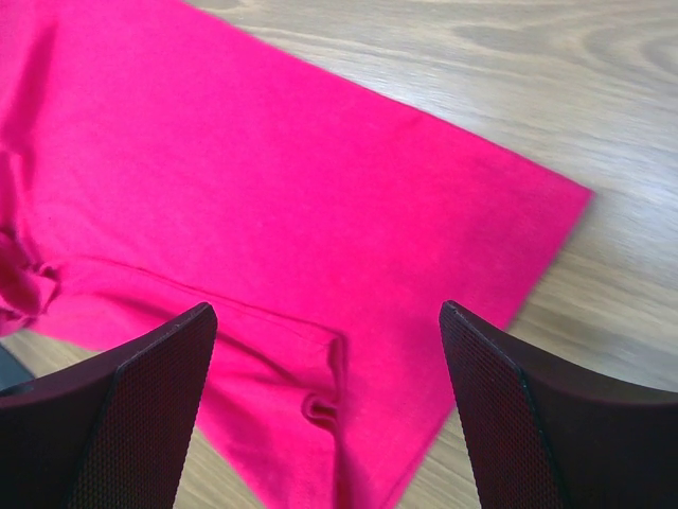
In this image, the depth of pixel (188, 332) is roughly 12.4 cm.
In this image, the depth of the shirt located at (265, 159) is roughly 26.4 cm.
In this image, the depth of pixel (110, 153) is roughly 33.9 cm.
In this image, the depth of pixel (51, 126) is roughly 37.6 cm.
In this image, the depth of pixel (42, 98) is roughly 37.5 cm.
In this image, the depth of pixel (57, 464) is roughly 6.8 cm.
